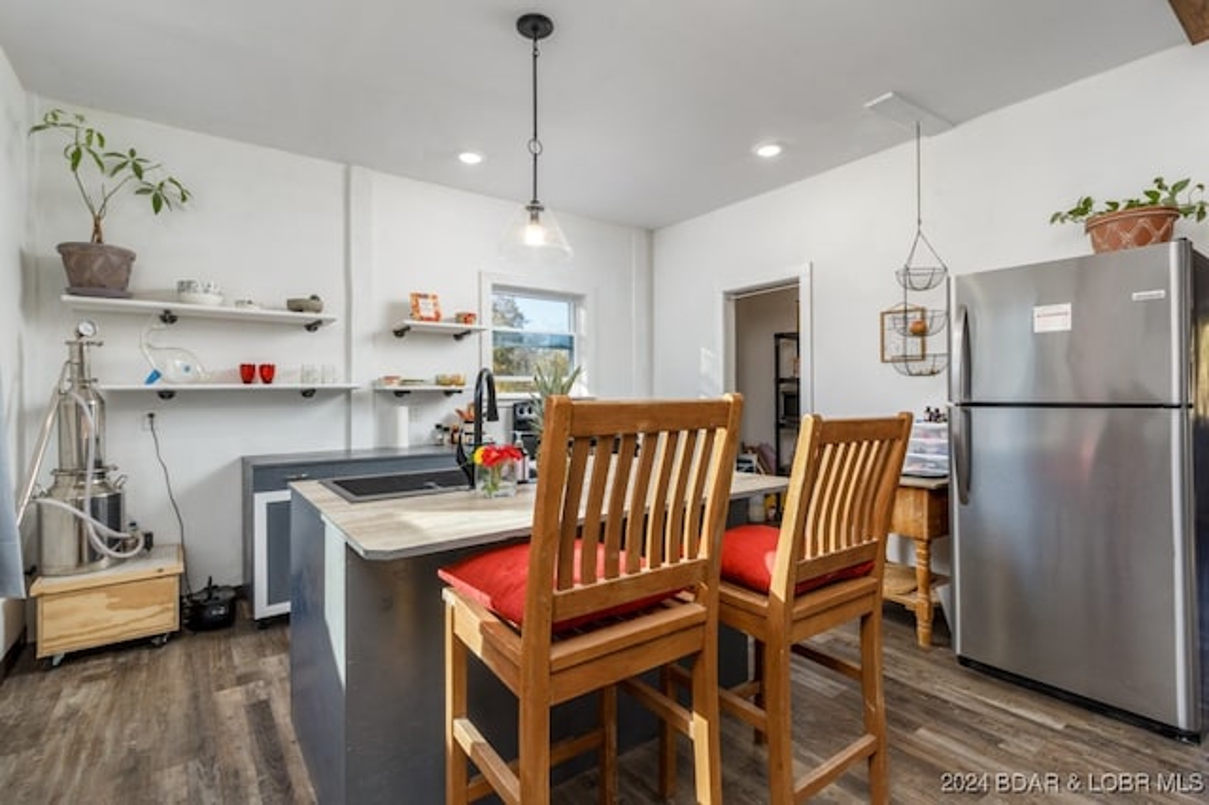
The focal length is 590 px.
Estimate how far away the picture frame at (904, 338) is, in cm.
340.8
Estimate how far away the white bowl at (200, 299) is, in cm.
306.8
